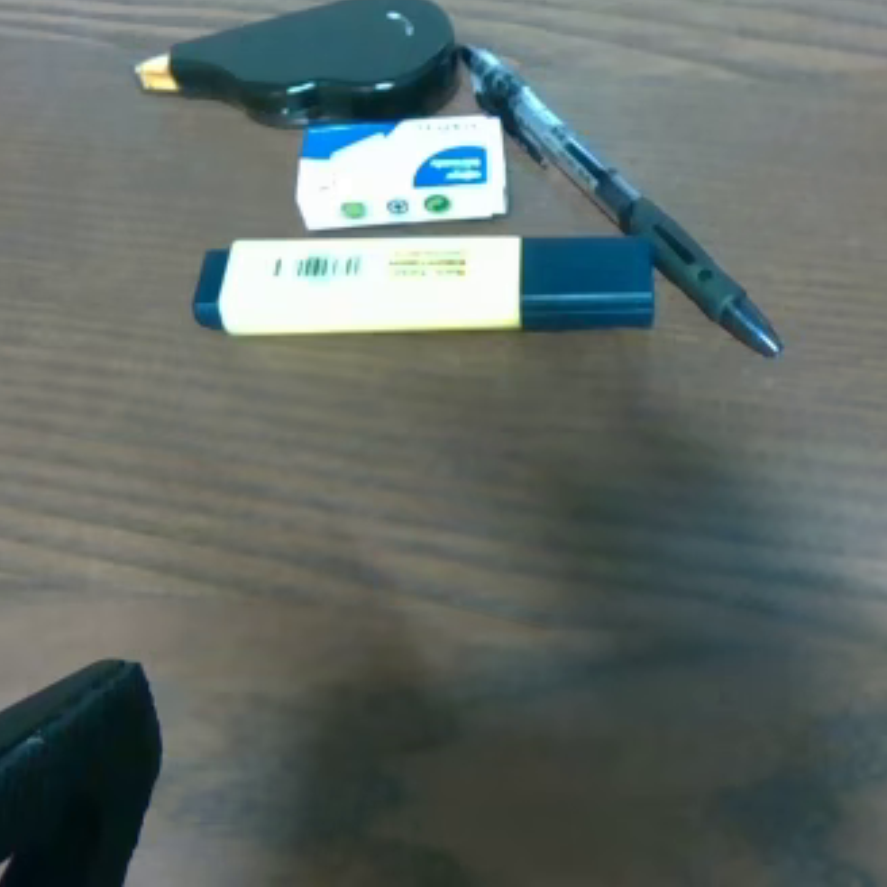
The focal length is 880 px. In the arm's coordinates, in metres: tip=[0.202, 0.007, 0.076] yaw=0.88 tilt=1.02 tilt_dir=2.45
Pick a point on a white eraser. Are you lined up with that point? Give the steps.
White eraser: at (404, 171)
Going straight down, the gripper lands at: (546, 817)
Gap right in the image ≈ -0.040 m
Gap up in the image ≈ 0.156 m
Image right, in the arm's axes = (cos(yaw), sin(yaw)) = (cos(0.88), sin(0.88)) = (0.637, 0.771)
Image up, in the arm's axes = (-sin(yaw), cos(yaw)) = (-0.771, 0.637)
Move = gap right × image right + gap up × image up = -0.040 × (0.637, 0.771) + 0.156 × (-0.771, 0.637) = (-0.146, 0.069) m
Goal = tip + move = (0.202, 0.007) + (-0.146, 0.069) = (0.056, 0.076) m
Distance to move = √((-0.146)² + 0.069²) = 0.161 m
Lined up (within 0.02 m)? 0.161 ≥ 0.02, so no
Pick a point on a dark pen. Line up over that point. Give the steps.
Dark pen: at (507, 98)
Going straight down, the gripper lands at: (546, 817)
Gap right in the image ≈ -0.014 m
Gap up in the image ≈ 0.194 m
Image right, in the arm's axes = (cos(yaw), sin(yaw)) = (cos(0.88), sin(0.88)) = (0.637, 0.771)
Image up, in the arm's axes = (-sin(yaw), cos(yaw)) = (-0.771, 0.637)
Move = gap right × image right + gap up × image up = -0.014 × (0.637, 0.771) + 0.194 × (-0.771, 0.637) = (-0.158, 0.113) m
Goal = tip + move = (0.202, 0.007) + (-0.158, 0.113) = (0.044, 0.120) m
Distance to move = √((-0.158)² + 0.113²) = 0.194 m
Lined up before moving (within 0.02 m)? 0.194 ≥ 0.02, so no
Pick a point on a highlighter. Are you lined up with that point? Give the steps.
Highlighter: at (285, 288)
Going straight down, the gripper lands at: (546, 817)
Gap right in the image ≈ -0.066 m
Gap up in the image ≈ 0.118 m
Image right, in the arm's axes = (cos(yaw), sin(yaw)) = (cos(0.88), sin(0.88)) = (0.637, 0.771)
Image up, in the arm's axes = (-sin(yaw), cos(yaw)) = (-0.771, 0.637)
Move = gap right × image right + gap up × image up = -0.066 × (0.637, 0.771) + 0.118 × (-0.771, 0.637) = (-0.133, 0.024) m
Goal = tip + move = (0.202, 0.007) + (-0.133, 0.024) = (0.069, 0.031) m
Distance to move = √((-0.133)² + 0.024²) = 0.135 m
Lined up (within 0.02 m)? 0.135 ≥ 0.02, so no
